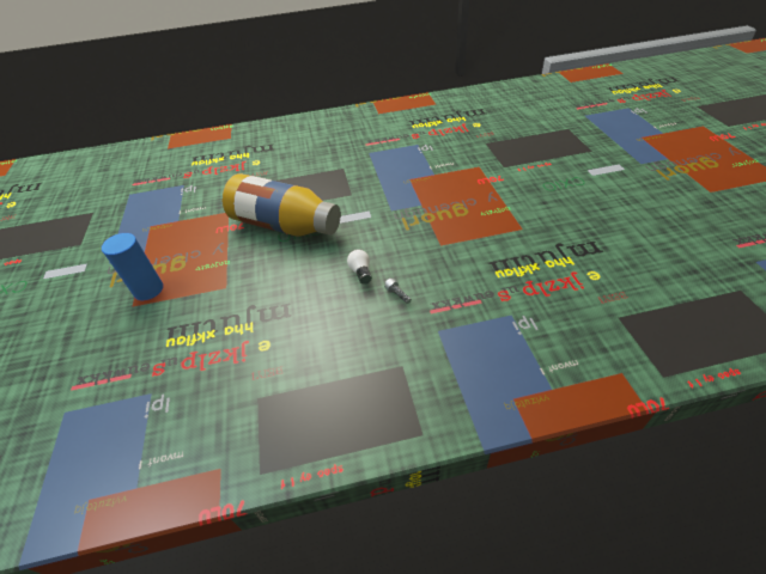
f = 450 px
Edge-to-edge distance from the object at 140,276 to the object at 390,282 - 20.6cm
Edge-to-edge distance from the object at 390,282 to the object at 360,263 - 1.3cm
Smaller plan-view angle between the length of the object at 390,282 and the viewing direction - 33 degrees
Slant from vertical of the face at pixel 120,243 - 90 degrees
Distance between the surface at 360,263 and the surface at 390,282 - 3.3cm
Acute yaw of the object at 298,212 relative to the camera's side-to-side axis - 24 degrees
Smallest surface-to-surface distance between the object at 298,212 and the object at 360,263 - 3.5cm
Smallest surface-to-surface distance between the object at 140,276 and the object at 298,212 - 8.9cm
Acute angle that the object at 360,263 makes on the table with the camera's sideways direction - 73 degrees
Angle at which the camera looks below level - 47 degrees
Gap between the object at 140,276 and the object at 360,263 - 17.3cm
